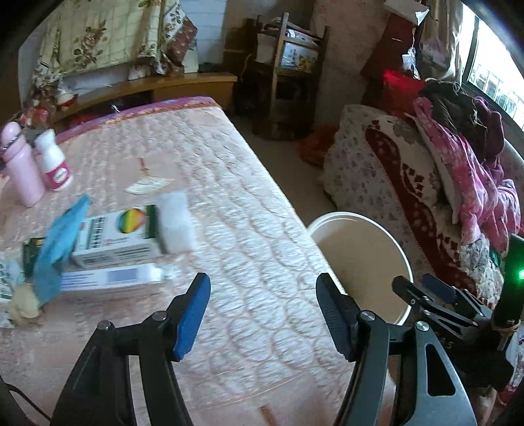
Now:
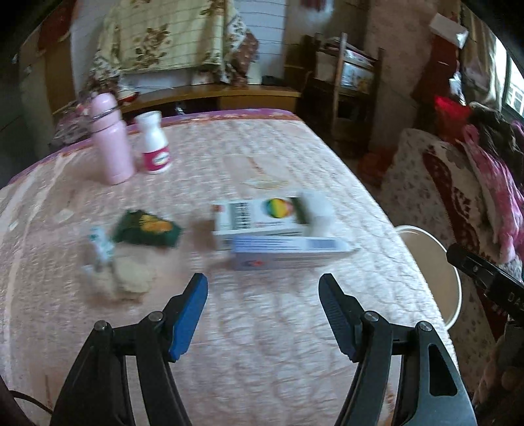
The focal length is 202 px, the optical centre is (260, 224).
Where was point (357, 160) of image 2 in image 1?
[298, 141]
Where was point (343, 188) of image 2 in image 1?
[238, 179]
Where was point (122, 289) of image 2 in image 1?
[21, 316]
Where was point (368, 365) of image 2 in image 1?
on the gripper
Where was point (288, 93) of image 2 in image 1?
[225, 79]
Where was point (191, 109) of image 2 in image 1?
[127, 105]
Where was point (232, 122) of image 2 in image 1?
[142, 118]
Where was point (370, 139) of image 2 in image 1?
[314, 119]
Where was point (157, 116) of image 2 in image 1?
[52, 135]
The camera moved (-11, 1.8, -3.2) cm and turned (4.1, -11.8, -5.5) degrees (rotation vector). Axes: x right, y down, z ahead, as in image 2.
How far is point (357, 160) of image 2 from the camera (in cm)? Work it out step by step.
Match in image 1: (298, 141)
Lens distortion: too large to triangulate
Depth ≈ 131.9 cm
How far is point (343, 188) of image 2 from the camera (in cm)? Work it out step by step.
Match in image 1: (238, 179)
Lens distortion: too large to triangulate
Depth ≈ 32.2 cm
